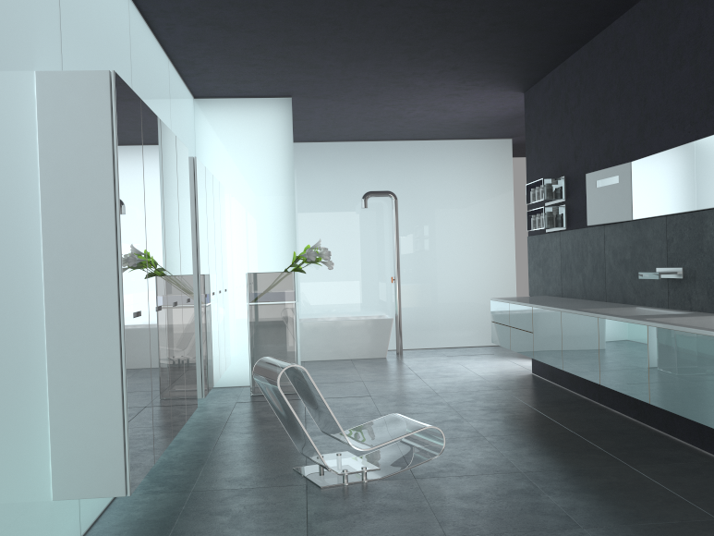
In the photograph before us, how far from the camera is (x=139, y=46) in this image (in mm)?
7117

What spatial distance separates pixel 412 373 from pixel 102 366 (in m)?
7.53

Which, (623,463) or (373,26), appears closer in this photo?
(623,463)

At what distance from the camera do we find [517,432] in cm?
725

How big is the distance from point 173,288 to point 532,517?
2.94 meters

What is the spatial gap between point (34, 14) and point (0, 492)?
94.2 inches

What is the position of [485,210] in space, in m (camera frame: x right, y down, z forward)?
(2.34, -1.05, 14.87)

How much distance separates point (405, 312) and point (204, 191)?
23.7 feet

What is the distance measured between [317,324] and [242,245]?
310cm

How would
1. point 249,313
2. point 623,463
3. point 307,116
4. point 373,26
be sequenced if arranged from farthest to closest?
point 307,116
point 249,313
point 373,26
point 623,463

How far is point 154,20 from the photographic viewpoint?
7456mm

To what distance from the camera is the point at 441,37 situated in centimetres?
821

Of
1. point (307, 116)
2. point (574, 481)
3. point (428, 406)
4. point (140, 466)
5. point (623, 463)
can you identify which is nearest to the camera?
point (140, 466)

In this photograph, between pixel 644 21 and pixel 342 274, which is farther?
pixel 342 274

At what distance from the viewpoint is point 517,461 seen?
616cm

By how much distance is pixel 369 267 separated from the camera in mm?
14725

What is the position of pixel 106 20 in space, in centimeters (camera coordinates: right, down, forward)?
(-178, -176, 593)

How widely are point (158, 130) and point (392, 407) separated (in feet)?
14.4

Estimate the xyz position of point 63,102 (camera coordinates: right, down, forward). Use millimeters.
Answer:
(-1509, -852, 4275)

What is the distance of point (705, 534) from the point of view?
4.38 m

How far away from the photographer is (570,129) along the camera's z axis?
30.1 feet

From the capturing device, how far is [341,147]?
1469 centimetres
